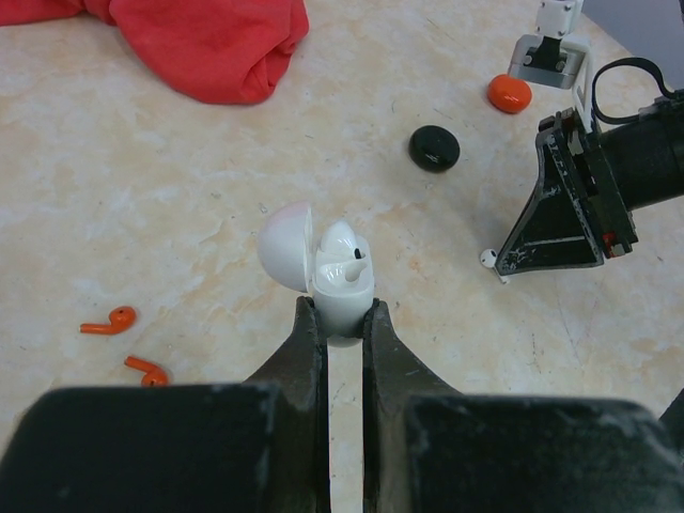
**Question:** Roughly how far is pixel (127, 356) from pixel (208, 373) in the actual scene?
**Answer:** Close to 52 millimetres.

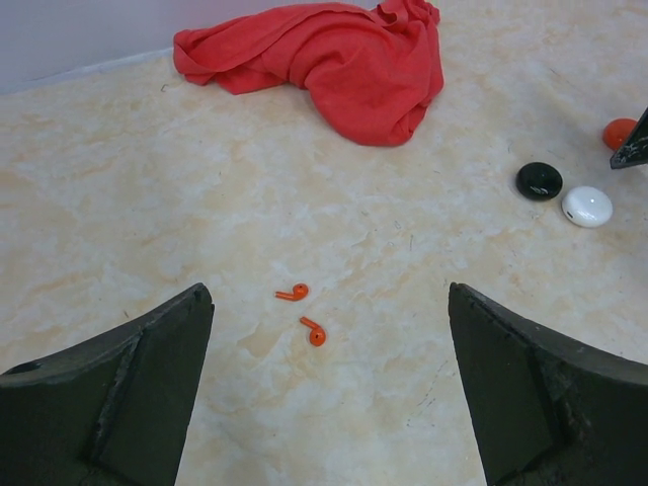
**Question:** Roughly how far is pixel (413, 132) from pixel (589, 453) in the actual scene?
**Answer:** Close to 470 millimetres.

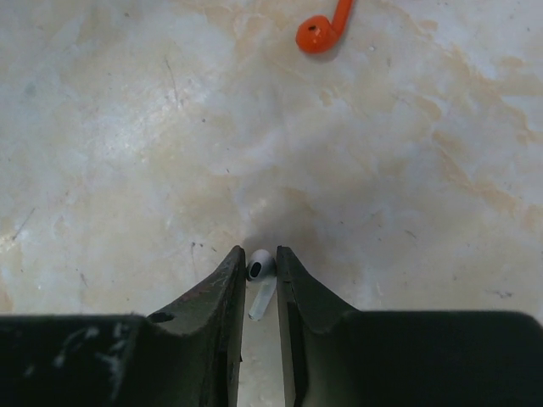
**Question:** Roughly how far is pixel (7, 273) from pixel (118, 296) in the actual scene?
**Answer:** Close to 60 millimetres.

